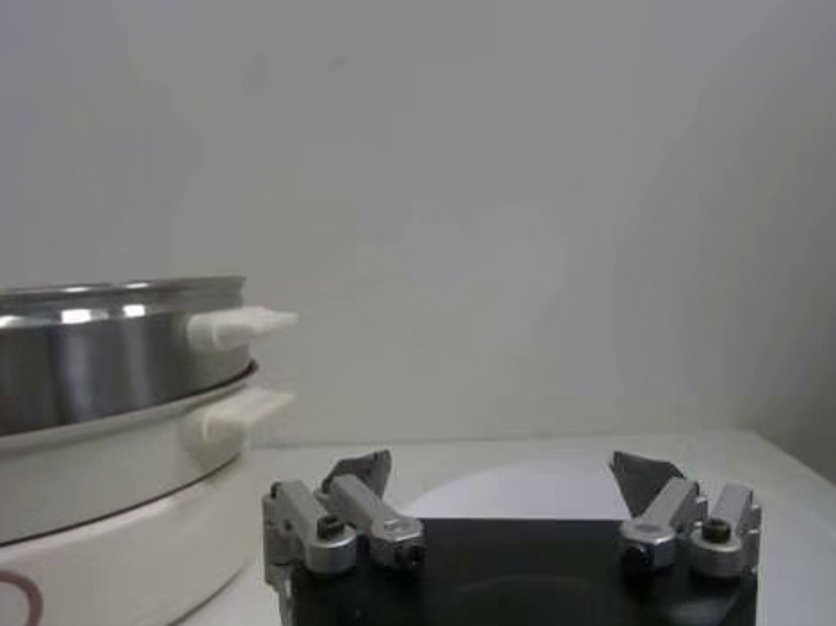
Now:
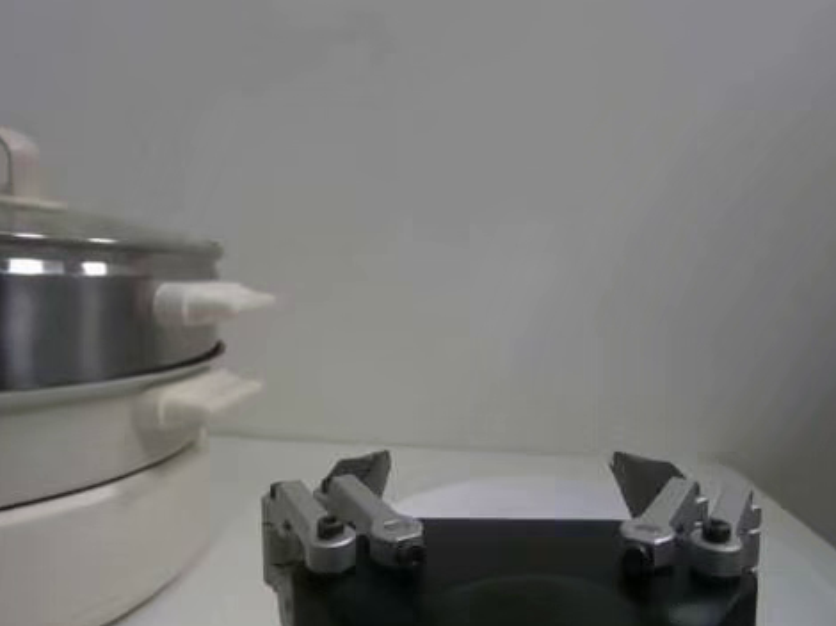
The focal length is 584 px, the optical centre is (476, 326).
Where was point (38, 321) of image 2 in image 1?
[91, 361]
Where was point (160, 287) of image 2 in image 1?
[192, 319]
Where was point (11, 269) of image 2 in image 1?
[64, 320]
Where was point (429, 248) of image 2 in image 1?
[438, 249]
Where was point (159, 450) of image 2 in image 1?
[208, 464]
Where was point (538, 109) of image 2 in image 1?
[527, 104]
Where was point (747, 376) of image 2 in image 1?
[761, 339]
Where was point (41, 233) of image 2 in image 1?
[84, 286]
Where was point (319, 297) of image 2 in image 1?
[340, 308]
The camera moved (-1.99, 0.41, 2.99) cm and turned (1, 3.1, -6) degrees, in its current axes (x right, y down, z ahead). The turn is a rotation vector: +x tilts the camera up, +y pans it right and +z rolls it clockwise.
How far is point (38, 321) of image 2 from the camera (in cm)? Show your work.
Same point in image 1: (91, 361)
Lens distortion: small
Corrected for the turn = (91, 361) rotated by (-1, -3.1, 6) degrees = (42, 329)
Parallax in y = 329 − 321 = 8 px, too small to triangulate
Estimated depth ≈ 27.6 cm
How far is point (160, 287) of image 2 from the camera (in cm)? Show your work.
Same point in image 1: (192, 319)
Lens distortion: small
Corrected for the turn = (192, 319) rotated by (-1, -3.1, 6) degrees = (154, 297)
Parallax in y = 297 − 287 = 10 px
Pixels from centre = 297 − 326 = -29 px
Depth = (focal length × move down − pixels from centre × move ahead) ÷ parallax = (584 × 0.41 − (-29) × 2.99) ÷ 10 = (239.44 − (-86.71)) ÷ 10 = 326.15 ÷ 10 = 32.6 cm
